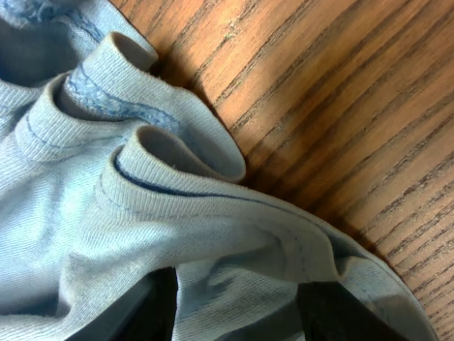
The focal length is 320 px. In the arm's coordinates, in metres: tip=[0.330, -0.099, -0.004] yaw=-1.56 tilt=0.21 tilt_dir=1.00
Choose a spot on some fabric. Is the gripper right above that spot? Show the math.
Fabric: pixel (88, 163)
Spot straight below the gripper: (236, 280)
Error right in the picture ≈ -0.044 m
Error up in the picture ≈ 0.035 m
Picture right, in the arm's axes = (cos(yaw), sin(yaw)) = (cos(-1.56), sin(-1.56)) = (0.011, -1.000)
Picture up, in the arm's axes = (-sin(yaw), cos(yaw)) = (1.000, 0.011)
Move = error right × picture right + error up × picture up = -0.044 × (0.011, -1.000) + 0.035 × (1.000, 0.011) = (0.035, 0.044) m
Goal = tip + move = (0.330, -0.099) + (0.035, 0.044) = (0.365, -0.055) m
Distance to move = √(0.035² + 0.044²) = 0.056 m
Lined up (within 0.02 m)? 0.056 ≥ 0.02, so no
